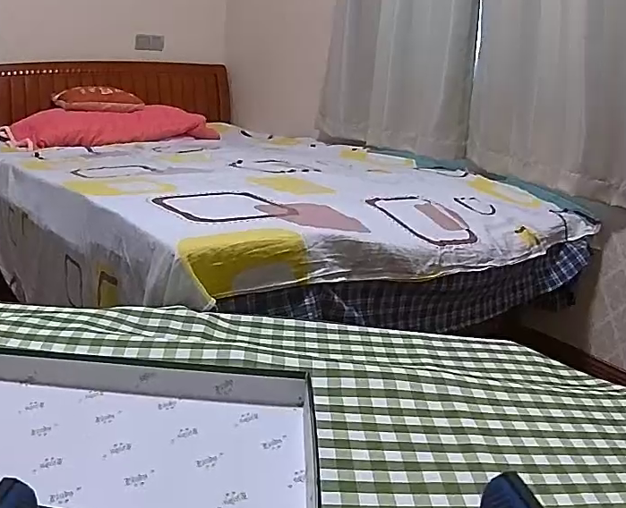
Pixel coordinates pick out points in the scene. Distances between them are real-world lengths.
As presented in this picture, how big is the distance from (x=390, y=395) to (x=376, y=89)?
1809 mm

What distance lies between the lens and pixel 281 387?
0.493 meters

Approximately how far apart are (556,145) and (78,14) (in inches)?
90.28

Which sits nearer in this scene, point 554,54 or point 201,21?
point 554,54

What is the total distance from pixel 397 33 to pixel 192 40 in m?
1.379

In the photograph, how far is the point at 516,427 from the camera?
0.499 metres

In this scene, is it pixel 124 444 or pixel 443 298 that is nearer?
pixel 124 444

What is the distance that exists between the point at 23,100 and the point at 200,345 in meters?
2.301

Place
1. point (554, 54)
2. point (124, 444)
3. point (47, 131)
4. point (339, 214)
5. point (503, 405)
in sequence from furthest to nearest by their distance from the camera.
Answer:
point (47, 131), point (554, 54), point (339, 214), point (503, 405), point (124, 444)

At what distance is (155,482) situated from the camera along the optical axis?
0.370 m

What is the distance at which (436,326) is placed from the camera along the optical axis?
117.9cm

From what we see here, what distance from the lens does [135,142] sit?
2.221 meters

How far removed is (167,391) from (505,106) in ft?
5.494

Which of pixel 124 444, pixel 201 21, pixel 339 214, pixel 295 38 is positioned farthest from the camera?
pixel 201 21

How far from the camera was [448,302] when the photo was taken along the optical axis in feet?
3.838

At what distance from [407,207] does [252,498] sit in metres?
0.983

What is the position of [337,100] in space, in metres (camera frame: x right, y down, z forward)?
(0.114, -0.677, 2.356)

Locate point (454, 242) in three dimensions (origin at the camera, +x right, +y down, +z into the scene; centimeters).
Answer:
(31.2, -3.0, 118.7)

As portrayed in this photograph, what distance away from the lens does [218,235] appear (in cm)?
80.8

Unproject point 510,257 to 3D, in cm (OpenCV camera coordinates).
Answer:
(49.2, -0.3, 131.3)

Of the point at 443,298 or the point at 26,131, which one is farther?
the point at 26,131

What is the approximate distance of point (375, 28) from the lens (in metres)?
2.172

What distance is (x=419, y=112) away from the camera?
2038 mm
